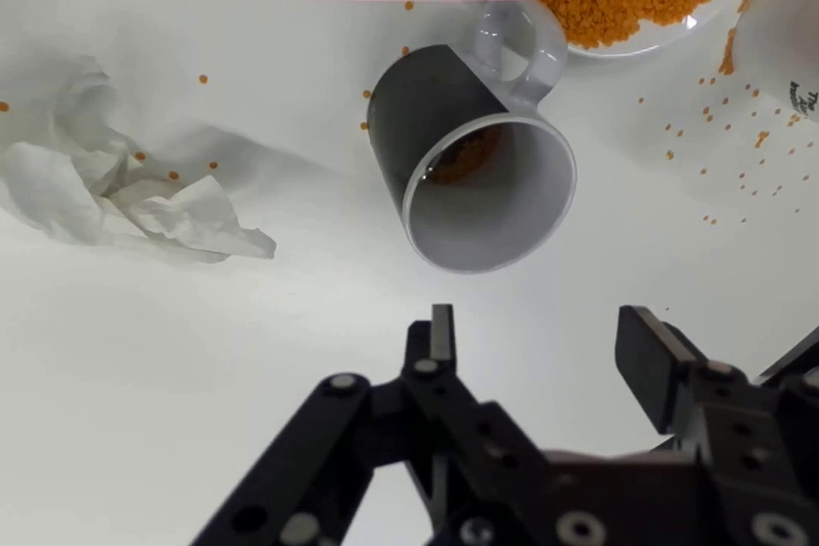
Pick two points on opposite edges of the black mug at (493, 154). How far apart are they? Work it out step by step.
Real size: about 12.0 cm
Endpoints: (449, 46), (532, 251)
Size in the image = sqrt((532 - 449)^2 + (251 - 46)^2) = 221 px
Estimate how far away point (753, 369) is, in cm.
68.2
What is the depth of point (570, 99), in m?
0.34
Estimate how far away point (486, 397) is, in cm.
54.0
